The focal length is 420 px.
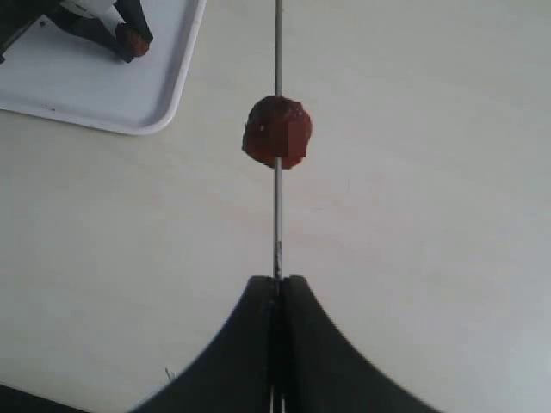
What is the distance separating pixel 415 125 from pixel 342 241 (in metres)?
0.12

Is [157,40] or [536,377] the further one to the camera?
[157,40]

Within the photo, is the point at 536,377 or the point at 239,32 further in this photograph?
the point at 239,32

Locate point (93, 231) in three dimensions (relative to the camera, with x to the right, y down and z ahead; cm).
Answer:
(-14.1, 3.2, 33.2)

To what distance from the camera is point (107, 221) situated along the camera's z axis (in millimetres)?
335

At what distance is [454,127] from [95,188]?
0.31 metres

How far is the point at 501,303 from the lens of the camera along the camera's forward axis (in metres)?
0.34

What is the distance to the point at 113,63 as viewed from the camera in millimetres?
369

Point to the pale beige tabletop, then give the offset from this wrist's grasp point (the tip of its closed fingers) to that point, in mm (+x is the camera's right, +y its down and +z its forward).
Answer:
(430, 258), offset (126, 21, 227)

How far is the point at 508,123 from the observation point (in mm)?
383

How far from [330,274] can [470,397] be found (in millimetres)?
137

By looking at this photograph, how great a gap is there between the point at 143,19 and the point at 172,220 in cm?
16.3

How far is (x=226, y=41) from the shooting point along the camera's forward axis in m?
0.38

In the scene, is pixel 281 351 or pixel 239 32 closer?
pixel 281 351

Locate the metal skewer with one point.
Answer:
[277, 215]

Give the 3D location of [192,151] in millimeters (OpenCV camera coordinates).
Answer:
(-68, -33, 355)

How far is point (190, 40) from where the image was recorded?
375 millimetres

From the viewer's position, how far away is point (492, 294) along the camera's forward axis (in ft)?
1.13

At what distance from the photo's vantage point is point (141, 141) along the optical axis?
354 millimetres
